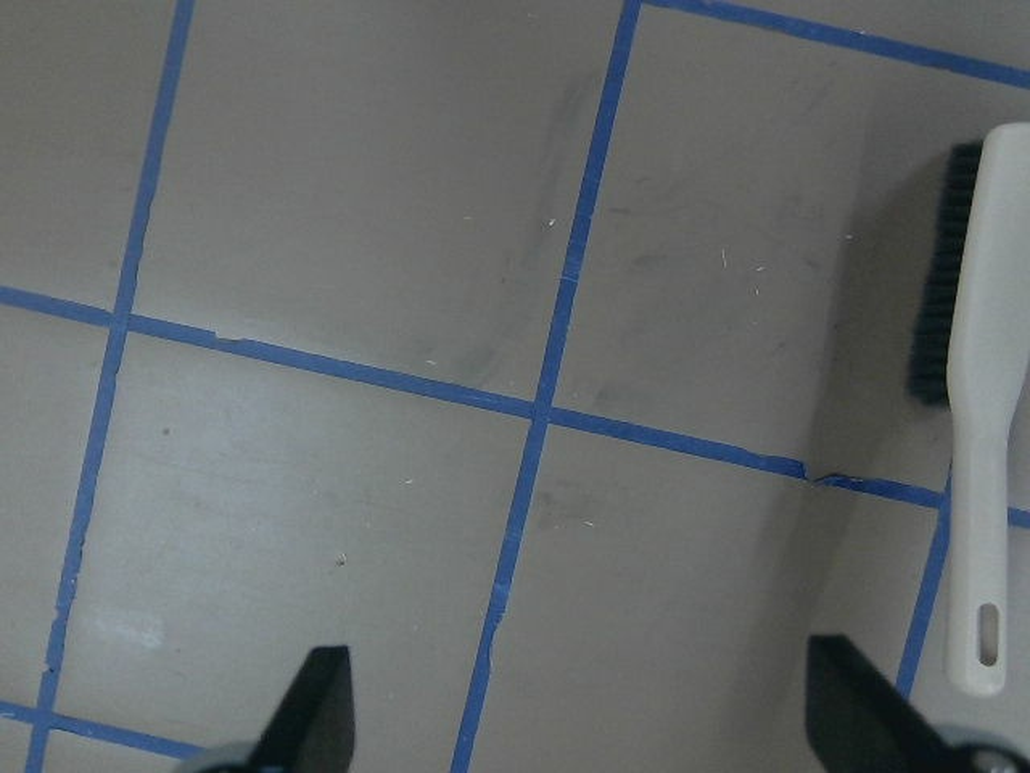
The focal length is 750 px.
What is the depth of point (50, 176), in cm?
41.9
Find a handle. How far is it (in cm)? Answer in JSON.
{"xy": [977, 599], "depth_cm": 34.3}
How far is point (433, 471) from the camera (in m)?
0.42
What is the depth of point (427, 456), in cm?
42.5
